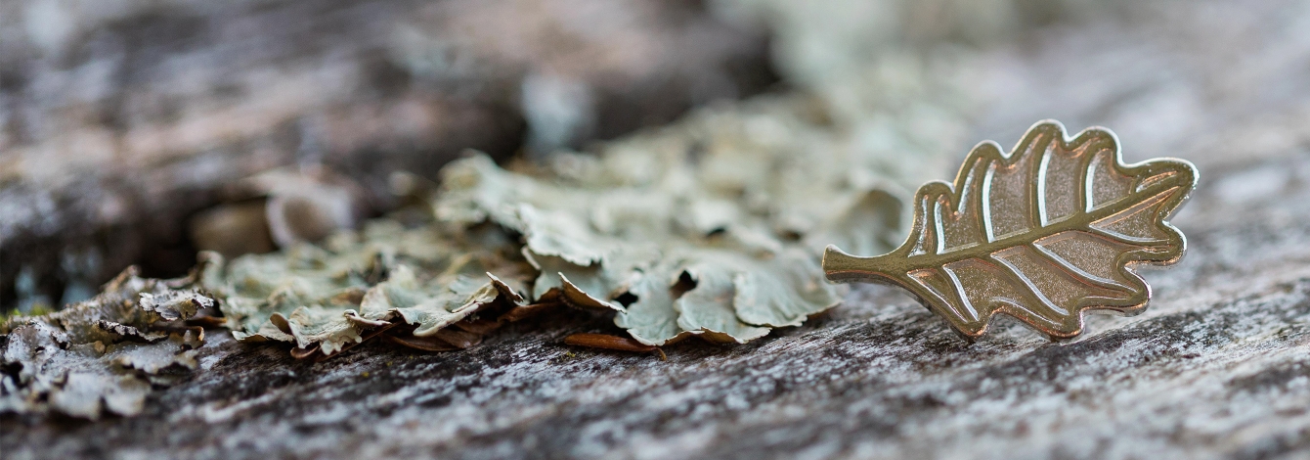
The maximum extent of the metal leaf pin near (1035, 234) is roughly 2.4cm.
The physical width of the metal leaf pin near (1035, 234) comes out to 1.2cm.
